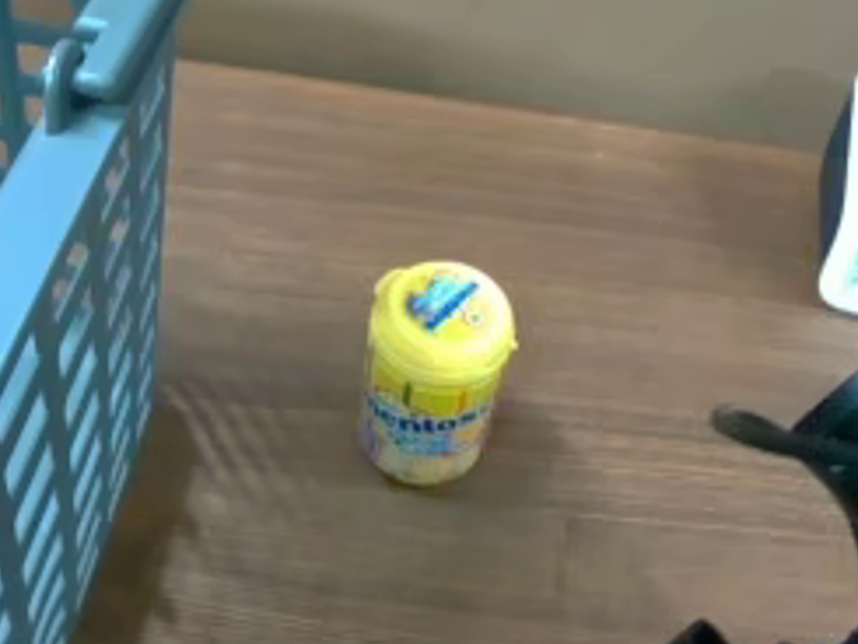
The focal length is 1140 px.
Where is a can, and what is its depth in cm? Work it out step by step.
Pixel: (439, 341)
Edges: (365, 367), (498, 379)
Apparent span = √((498 - 365)² + (379 - 367)²) = 134 px
True span ≈ 5.2 cm
Depth = focal length × true span / apparent span = 1140 × 5.2 / 134 = 44.2 cm
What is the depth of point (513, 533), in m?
0.486
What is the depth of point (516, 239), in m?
0.610
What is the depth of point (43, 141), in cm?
22.3
